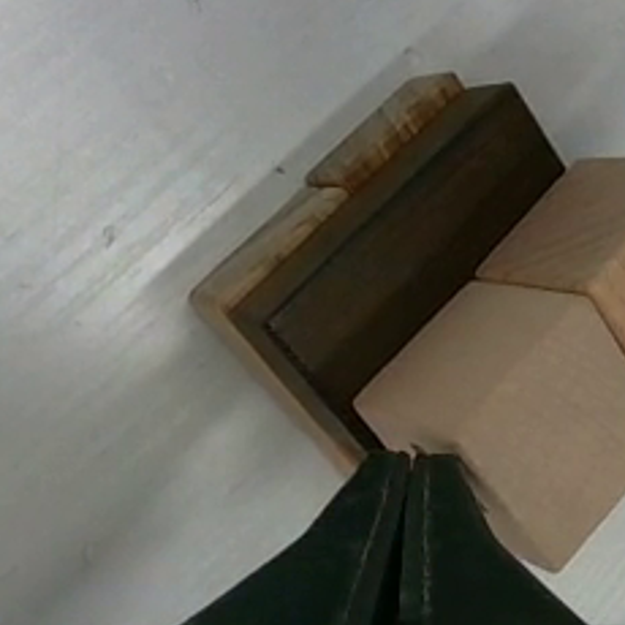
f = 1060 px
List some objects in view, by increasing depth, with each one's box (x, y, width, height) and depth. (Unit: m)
- dark brown wooden block: [228, 84, 334, 364], 0.180 m
- wooden board: [190, 188, 171, 282], 0.183 m
- wooden board: [307, 73, 158, 120], 0.196 m

